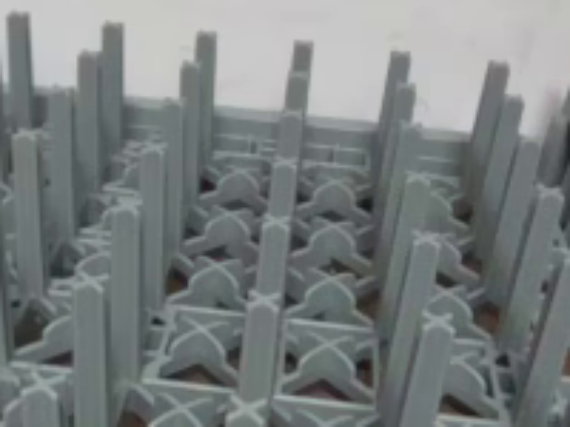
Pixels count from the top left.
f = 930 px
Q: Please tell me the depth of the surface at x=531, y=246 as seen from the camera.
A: 40.8 centimetres
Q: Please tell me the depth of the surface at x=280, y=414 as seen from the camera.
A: 34.4 centimetres
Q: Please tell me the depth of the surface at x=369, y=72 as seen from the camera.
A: 59.6 centimetres
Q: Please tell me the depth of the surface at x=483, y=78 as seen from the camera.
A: 59.2 centimetres
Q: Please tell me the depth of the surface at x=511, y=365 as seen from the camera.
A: 39.5 centimetres
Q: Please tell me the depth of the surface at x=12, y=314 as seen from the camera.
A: 39.2 centimetres
